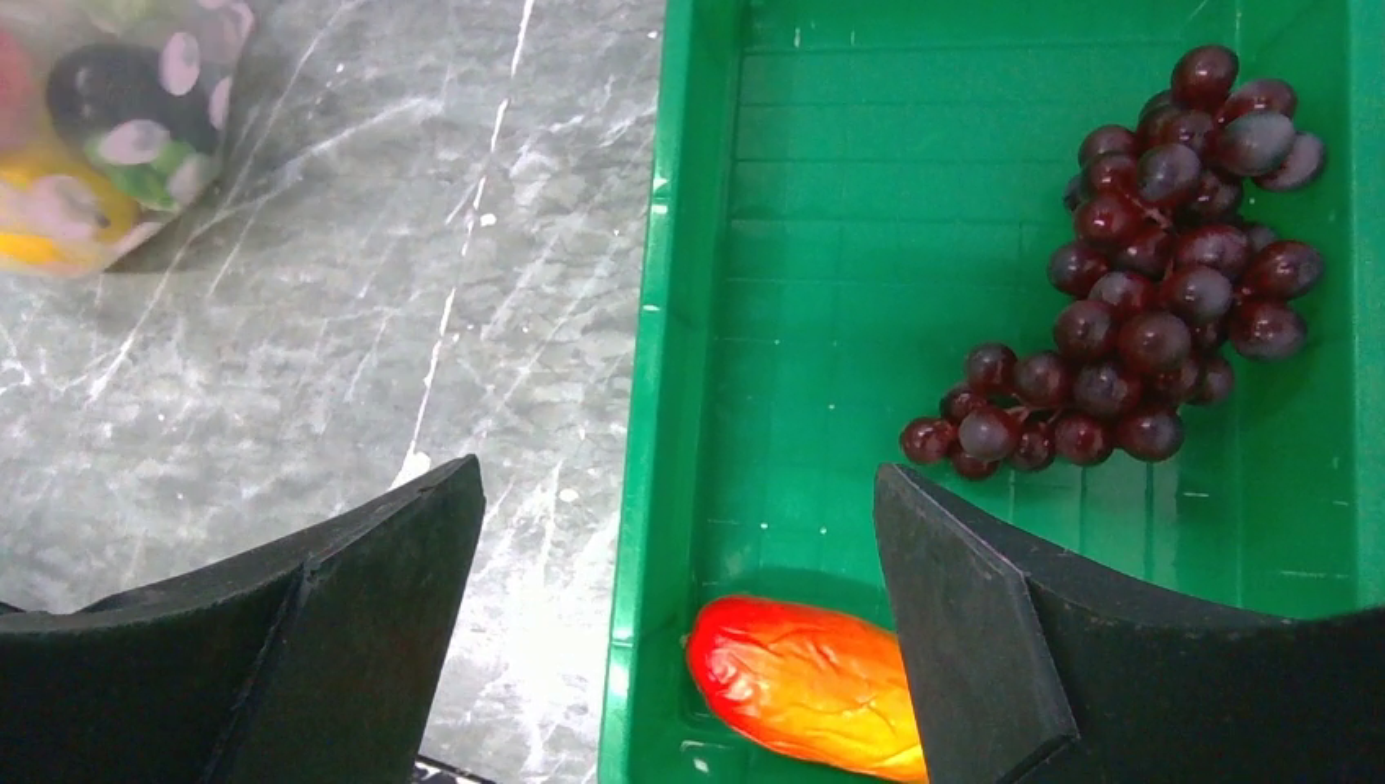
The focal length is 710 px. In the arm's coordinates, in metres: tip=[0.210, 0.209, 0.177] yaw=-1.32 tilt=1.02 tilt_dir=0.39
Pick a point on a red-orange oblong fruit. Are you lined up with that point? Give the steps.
Red-orange oblong fruit: pixel (796, 668)
Spot straight below the gripper: (777, 482)
Error right in the picture ≈ 0.012 m
Error up in the picture ≈ -0.066 m
Picture right, in the arm's axes = (cos(yaw), sin(yaw)) = (cos(-1.32), sin(-1.32)) = (0.248, -0.969)
Picture up, in the arm's axes = (-sin(yaw), cos(yaw)) = (0.969, 0.248)
Move = error right × picture right + error up × picture up = 0.012 × (0.248, -0.969) + (-0.066) × (0.969, 0.248) = (-0.061, -0.028) m
New position = tip + move = (0.210, 0.209) + (-0.061, -0.028) = (0.149, 0.181) m
Length of the move = √((-0.061)² + (-0.028)²) = 0.067 m
Lined up (within 0.02 m)? 0.067 ≥ 0.02, so no
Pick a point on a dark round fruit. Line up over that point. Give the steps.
Dark round fruit: pixel (1266, 330)
Spot straight below the gripper: (777, 482)
Error right in the picture ≈ 0.167 m
Error up in the picture ≈ 0.048 m
Picture right, in the arm's axes = (cos(yaw), sin(yaw)) = (cos(-1.32), sin(-1.32)) = (0.248, -0.969)
Picture up, in the arm's axes = (-sin(yaw), cos(yaw)) = (0.969, 0.248)
Move = error right × picture right + error up × picture up = 0.167 × (0.248, -0.969) + 0.048 × (0.969, 0.248) = (0.088, -0.150) m
New position = tip + move = (0.210, 0.209) + (0.088, -0.150) = (0.298, 0.059) m
Length of the move = √(0.088² + (-0.150)²) = 0.174 m
Already lined up (within 0.02 m)? 0.174 ≥ 0.02, so no
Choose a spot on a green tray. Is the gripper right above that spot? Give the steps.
Green tray: pixel (877, 121)
Spot straight below the gripper: (777, 482)
Error right in the picture ≈ 0.048 m
Error up in the picture ≈ 0.161 m
Picture right, in the arm's axes = (cos(yaw), sin(yaw)) = (cos(-1.32), sin(-1.32)) = (0.248, -0.969)
Picture up, in the arm's axes = (-sin(yaw), cos(yaw)) = (0.969, 0.248)
Move = error right × picture right + error up × picture up = 0.048 × (0.248, -0.969) + 0.161 × (0.969, 0.248) = (0.168, -0.007) m
New position = tip + move = (0.210, 0.209) + (0.168, -0.007) = (0.378, 0.202) m
Length of the move = √(0.168² + (-0.007)²) = 0.168 m
Lined up (within 0.02 m)? 0.168 ≥ 0.02, so no
